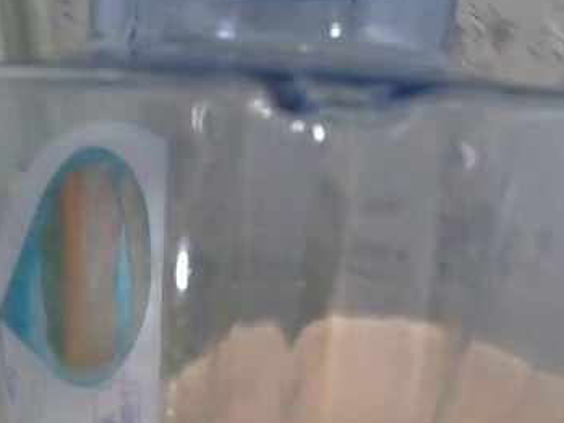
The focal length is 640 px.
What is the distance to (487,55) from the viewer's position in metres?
0.269

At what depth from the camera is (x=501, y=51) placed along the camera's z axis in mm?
264

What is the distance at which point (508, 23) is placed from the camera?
0.849 ft

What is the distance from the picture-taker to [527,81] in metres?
0.260

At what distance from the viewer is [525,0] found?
0.251m

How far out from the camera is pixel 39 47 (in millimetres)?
608
